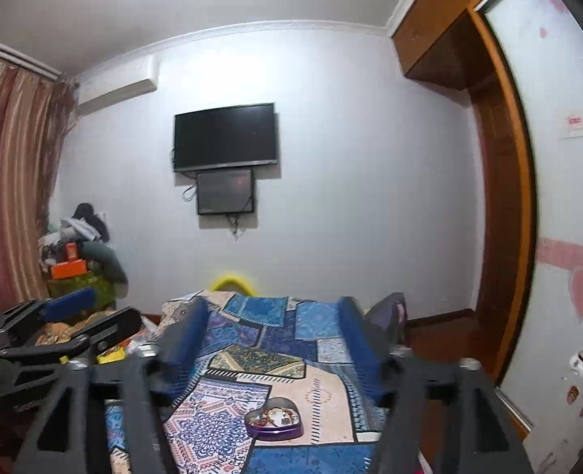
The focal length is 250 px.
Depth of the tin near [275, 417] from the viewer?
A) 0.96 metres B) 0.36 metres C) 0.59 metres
B
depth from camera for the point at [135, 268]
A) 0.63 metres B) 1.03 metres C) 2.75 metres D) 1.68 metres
D
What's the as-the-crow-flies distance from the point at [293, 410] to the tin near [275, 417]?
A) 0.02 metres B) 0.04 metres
B
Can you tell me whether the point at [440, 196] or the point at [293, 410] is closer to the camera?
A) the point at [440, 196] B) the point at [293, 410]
B
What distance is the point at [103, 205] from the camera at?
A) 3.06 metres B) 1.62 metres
B
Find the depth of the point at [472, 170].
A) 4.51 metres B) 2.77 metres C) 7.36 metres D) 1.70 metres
D
